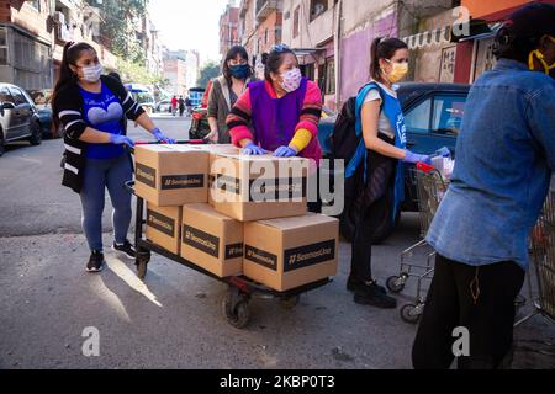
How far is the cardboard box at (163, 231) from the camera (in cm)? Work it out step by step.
Edge pixels: (174, 206), (174, 254)
Physical size ≈ 34.7 cm
Apparent size = 254 - 206 = 48 px
Focal length ≈ 480 px
Distance = focal length · physical size / apparent size = 480 · 34.7 / 48 = 347.0 cm
